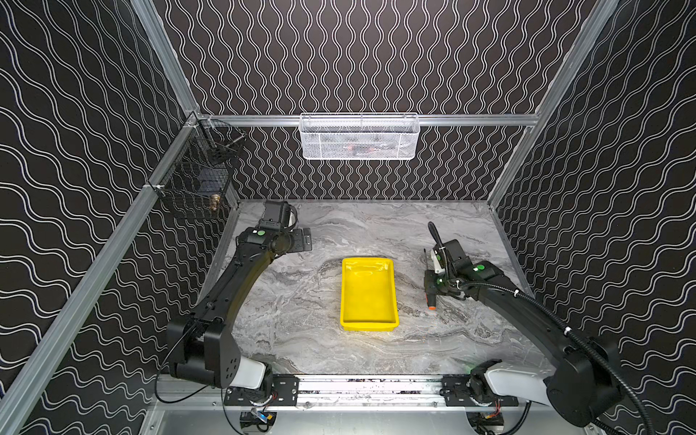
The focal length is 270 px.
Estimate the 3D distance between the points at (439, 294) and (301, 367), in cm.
45.9
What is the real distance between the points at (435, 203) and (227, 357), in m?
1.040
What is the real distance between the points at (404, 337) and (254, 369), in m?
0.460
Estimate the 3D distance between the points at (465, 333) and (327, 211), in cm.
70.6
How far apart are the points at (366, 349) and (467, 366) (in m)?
0.304
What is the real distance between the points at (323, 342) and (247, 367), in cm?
31.3
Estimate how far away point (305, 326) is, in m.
0.880
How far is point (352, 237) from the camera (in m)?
1.102
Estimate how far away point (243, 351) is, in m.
0.831
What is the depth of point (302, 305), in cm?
92.3
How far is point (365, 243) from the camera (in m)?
1.091
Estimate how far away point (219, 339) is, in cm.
40.7
